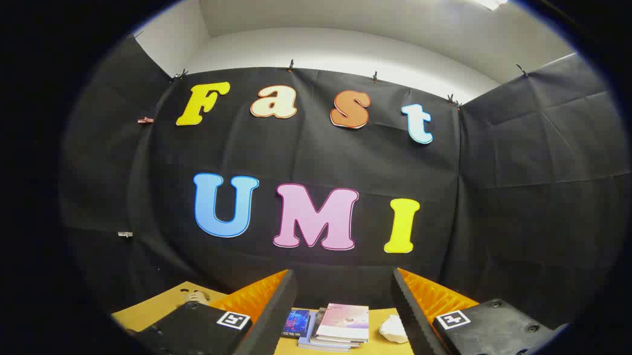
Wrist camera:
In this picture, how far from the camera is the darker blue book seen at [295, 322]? around 48.9 centimetres
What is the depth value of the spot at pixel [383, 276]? around 77.9 centimetres
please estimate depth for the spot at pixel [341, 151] around 90.7 centimetres
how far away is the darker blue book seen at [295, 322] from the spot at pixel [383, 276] around 49.3 centimetres
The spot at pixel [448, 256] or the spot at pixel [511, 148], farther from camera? the spot at pixel [448, 256]
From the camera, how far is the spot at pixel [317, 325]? around 49.0 centimetres
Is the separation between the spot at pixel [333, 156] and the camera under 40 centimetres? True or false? false
